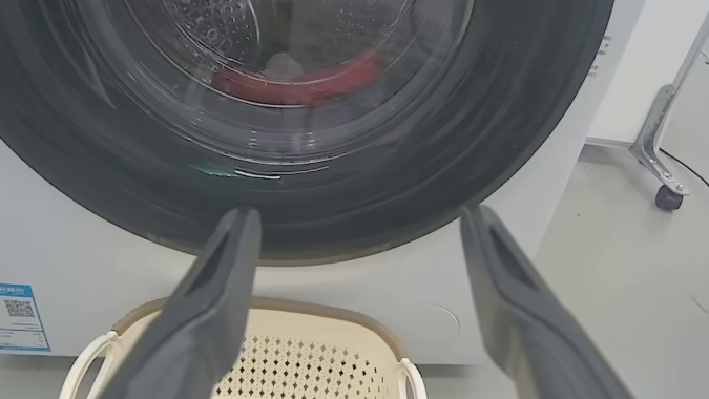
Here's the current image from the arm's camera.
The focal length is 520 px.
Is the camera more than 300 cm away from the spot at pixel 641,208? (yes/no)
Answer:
No.
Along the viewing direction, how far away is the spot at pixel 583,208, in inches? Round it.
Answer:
41 in.
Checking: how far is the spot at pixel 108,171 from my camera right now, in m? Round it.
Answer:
0.39 m.
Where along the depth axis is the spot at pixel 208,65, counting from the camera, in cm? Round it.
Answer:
41 cm.
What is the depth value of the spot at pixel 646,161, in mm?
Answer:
1132 mm.
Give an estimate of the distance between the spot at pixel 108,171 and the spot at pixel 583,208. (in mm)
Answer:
915 mm.
